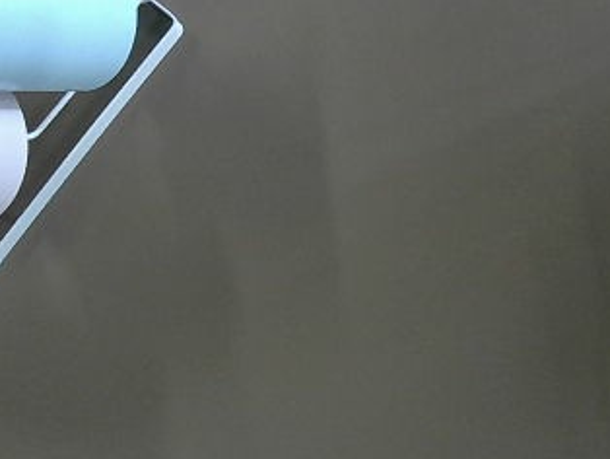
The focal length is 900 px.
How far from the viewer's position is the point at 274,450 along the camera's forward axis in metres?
0.455

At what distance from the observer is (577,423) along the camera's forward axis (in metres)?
0.437

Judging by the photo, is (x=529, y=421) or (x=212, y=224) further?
(x=212, y=224)

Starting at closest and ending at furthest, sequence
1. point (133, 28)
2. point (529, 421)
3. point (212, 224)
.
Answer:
point (133, 28) < point (529, 421) < point (212, 224)

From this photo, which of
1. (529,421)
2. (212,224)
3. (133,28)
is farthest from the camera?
(212,224)

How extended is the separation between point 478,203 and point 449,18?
9.7cm

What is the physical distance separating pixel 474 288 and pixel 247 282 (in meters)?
0.113

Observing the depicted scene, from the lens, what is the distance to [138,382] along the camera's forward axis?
1.536ft

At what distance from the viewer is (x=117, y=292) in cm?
47.5

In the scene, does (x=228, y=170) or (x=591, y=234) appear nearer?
(x=591, y=234)

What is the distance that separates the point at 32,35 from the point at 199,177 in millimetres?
144

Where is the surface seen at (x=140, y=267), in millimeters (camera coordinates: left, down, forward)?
(86, 20, 474)

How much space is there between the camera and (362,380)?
453 mm

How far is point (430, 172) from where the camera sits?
458 mm

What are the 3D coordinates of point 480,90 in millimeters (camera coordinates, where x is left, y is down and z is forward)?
(-89, -71, 459)

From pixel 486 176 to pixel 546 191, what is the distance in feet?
0.097

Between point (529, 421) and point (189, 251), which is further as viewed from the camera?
point (189, 251)

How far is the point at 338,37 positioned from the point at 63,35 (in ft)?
0.534

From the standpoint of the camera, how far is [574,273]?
1.456ft

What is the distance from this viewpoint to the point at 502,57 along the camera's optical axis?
459 mm

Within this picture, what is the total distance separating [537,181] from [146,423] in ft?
0.753

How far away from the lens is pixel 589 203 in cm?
44.6

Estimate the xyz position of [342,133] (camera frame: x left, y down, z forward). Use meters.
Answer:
(-0.020, -0.050, 0.466)
